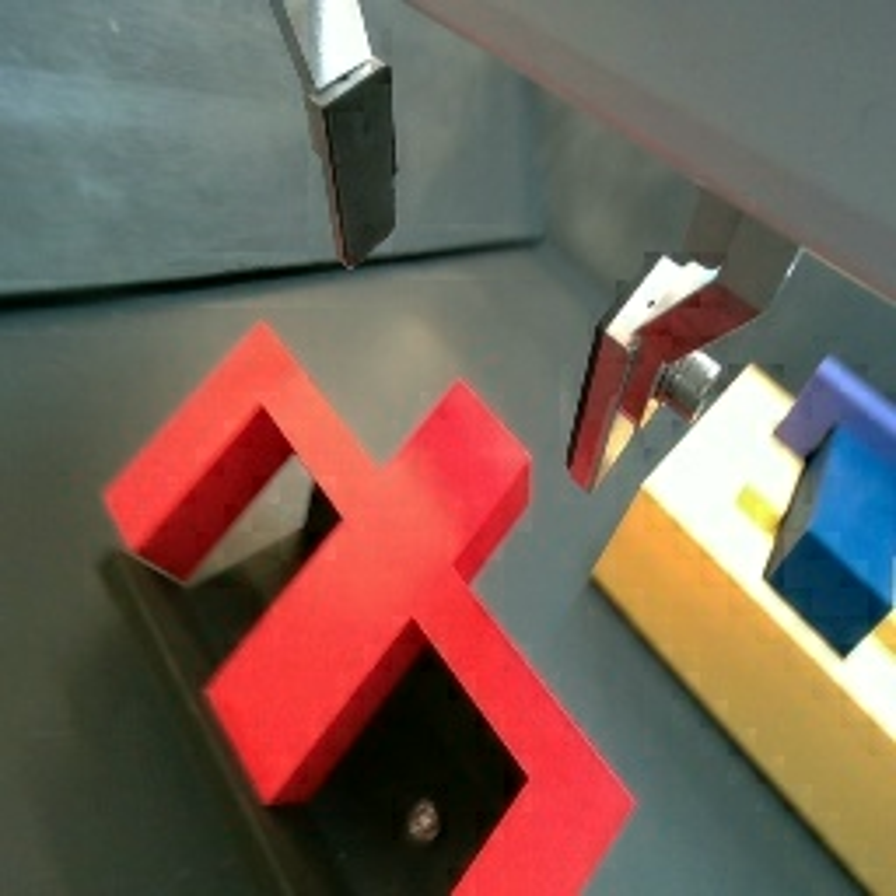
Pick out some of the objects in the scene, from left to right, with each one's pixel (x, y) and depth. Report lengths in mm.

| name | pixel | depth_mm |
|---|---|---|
| red plastic block | [390, 582] | 152 |
| black base plate | [428, 740] | 192 |
| yellow box | [687, 558] | 251 |
| blue block | [834, 551] | 227 |
| purple block | [834, 397] | 329 |

